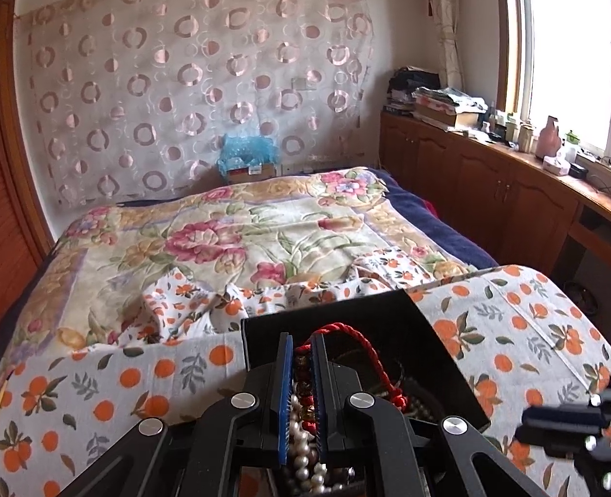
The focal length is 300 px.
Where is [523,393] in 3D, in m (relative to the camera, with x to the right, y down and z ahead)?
(0.194, 0.124, 0.188)

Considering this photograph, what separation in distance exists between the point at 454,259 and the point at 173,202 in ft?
3.615

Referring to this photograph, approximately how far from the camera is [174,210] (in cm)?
113.3

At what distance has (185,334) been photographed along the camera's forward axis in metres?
0.540

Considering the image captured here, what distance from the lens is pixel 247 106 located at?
68.72 inches

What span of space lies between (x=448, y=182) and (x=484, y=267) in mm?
920

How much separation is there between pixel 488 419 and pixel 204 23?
6.626ft

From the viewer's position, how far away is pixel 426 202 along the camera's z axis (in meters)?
1.202

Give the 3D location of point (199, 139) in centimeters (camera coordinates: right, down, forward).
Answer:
(-66.9, -70.3, 173.7)

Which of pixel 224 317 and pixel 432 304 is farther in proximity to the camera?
pixel 224 317

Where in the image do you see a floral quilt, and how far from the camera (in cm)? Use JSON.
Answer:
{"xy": [230, 238], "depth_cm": 95.5}

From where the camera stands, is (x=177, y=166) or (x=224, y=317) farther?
(x=177, y=166)

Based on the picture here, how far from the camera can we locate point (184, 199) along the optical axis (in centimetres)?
120.8

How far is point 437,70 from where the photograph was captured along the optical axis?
5.647 feet

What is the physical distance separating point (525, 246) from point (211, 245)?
133.4 centimetres

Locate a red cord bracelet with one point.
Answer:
(368, 351)

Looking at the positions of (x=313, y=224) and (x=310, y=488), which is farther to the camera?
(x=313, y=224)

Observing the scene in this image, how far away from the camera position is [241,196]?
1.208 m

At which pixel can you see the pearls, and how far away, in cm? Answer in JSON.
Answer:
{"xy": [303, 458], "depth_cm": 13.8}

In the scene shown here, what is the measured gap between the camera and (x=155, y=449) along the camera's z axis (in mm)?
57
